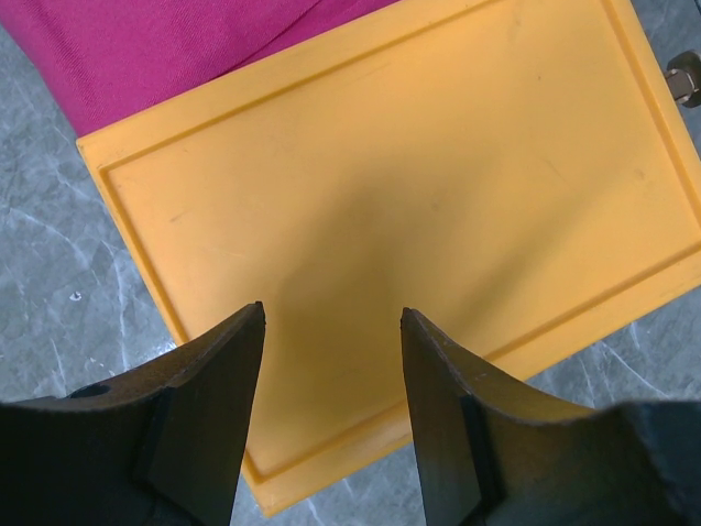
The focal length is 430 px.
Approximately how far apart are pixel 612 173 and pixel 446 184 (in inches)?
2.91

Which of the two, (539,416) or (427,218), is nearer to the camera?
(539,416)

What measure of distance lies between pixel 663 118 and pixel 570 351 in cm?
10.7

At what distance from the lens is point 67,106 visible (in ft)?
0.91

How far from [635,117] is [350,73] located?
124 mm

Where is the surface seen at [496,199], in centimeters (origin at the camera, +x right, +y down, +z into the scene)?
(6.1, -2.6, 17.9)

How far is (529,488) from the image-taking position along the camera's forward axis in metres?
0.05

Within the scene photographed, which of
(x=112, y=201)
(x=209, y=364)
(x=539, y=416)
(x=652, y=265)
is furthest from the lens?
(x=652, y=265)

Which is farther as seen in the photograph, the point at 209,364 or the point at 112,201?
the point at 112,201

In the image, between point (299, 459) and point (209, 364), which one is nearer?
point (209, 364)

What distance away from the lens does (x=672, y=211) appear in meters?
0.19

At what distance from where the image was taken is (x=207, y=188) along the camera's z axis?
0.17 metres

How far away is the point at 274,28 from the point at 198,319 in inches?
8.43

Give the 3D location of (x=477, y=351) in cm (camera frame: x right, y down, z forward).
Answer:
(5.2, 3.7, 17.8)

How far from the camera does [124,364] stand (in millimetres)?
302

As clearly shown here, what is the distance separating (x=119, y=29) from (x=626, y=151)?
29.8 centimetres

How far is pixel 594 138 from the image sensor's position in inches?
7.19

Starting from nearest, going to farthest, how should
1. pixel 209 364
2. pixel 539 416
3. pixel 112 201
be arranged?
pixel 539 416, pixel 209 364, pixel 112 201

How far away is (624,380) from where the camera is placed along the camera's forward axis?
1.114 feet

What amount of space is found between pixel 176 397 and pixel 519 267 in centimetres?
14.7

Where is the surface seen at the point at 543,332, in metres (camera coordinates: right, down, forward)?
(0.081, 0.029, 0.180)

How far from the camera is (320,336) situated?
172 mm

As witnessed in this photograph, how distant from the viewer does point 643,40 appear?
0.599ft
